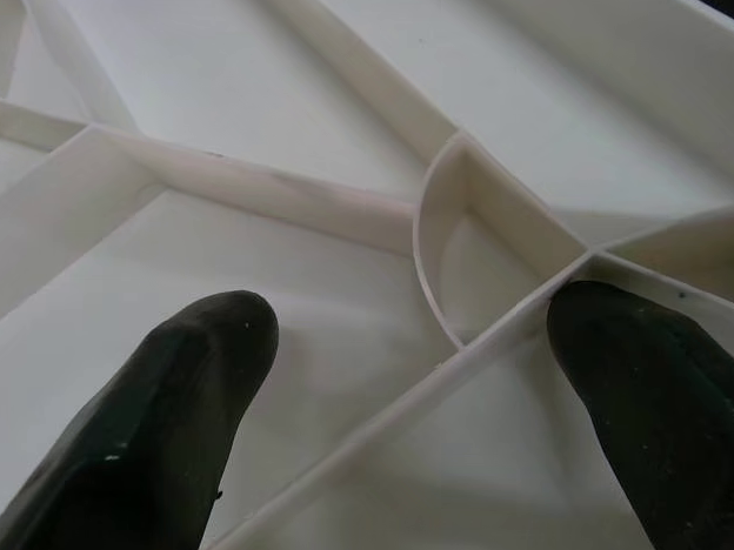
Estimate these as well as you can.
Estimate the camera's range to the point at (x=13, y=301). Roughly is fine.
133 mm
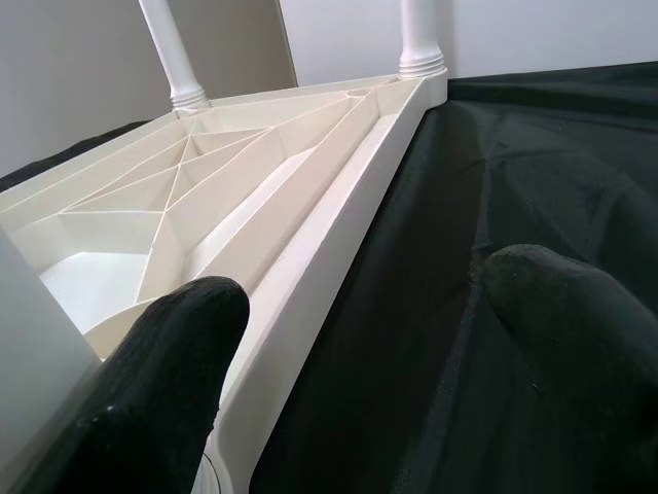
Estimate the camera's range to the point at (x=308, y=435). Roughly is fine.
143 mm
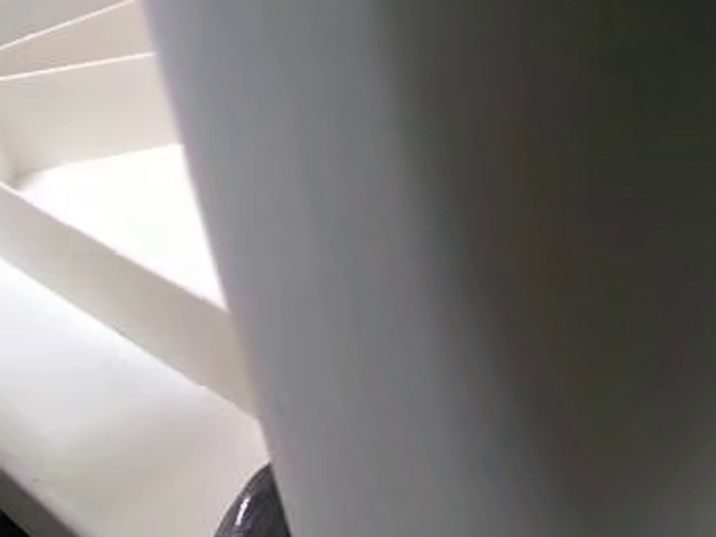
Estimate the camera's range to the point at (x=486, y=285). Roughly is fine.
50 mm
